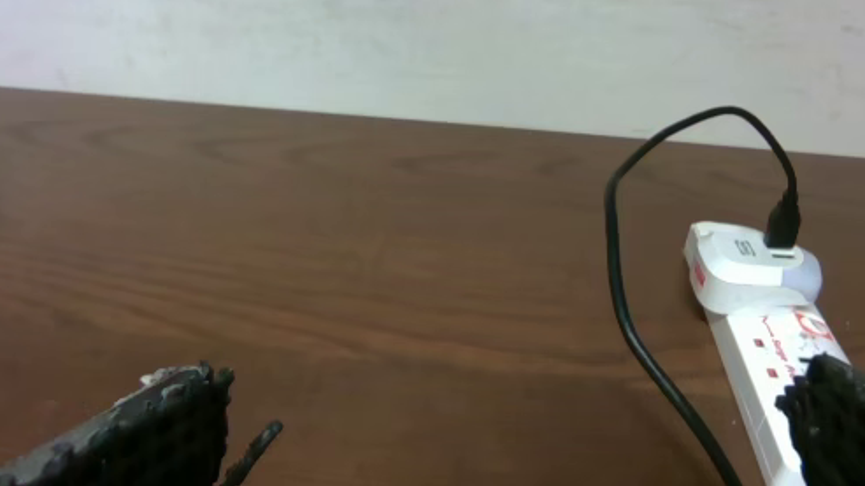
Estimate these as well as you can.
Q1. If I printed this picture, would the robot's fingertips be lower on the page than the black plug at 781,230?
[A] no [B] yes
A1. B

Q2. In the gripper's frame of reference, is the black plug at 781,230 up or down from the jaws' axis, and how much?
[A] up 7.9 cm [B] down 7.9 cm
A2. B

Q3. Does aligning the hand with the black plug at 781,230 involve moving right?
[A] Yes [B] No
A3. A

